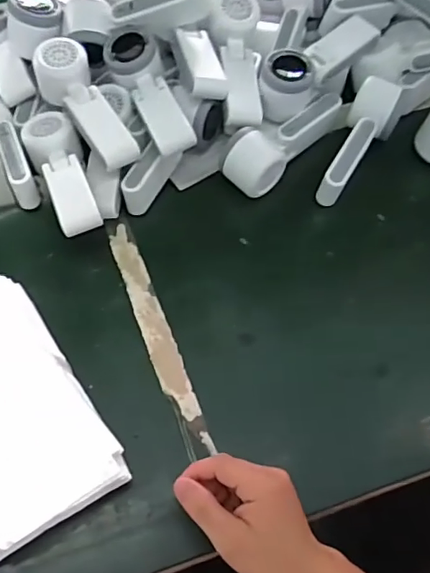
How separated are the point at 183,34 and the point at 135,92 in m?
0.085

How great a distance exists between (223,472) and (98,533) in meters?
0.122

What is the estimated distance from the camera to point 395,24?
728mm

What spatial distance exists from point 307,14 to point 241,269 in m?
0.342

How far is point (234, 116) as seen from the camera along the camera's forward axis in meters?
0.605

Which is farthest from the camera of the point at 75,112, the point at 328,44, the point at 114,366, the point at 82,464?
the point at 328,44

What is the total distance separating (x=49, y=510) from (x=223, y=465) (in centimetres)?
14.1

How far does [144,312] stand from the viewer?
20.97 inches

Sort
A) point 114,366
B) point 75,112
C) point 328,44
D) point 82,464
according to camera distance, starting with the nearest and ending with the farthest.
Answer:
point 82,464, point 114,366, point 75,112, point 328,44

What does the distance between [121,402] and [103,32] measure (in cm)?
40.5

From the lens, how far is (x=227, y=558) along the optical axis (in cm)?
37.0

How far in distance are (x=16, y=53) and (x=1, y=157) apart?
153 mm

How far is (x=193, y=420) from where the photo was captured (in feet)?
1.558

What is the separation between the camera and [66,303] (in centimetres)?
53.3

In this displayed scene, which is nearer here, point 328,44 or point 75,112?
point 75,112

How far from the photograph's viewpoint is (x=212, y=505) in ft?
1.237

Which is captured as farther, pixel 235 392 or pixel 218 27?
pixel 218 27

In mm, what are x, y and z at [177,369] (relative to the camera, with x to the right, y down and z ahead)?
(-37, 81, 502)

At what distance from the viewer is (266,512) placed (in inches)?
14.88

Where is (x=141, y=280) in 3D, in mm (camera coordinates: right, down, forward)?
(-77, -3, 551)

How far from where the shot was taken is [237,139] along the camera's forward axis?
0.592 meters

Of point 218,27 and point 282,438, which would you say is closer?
point 282,438

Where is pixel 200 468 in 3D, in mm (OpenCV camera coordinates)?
(-11, 140, 394)
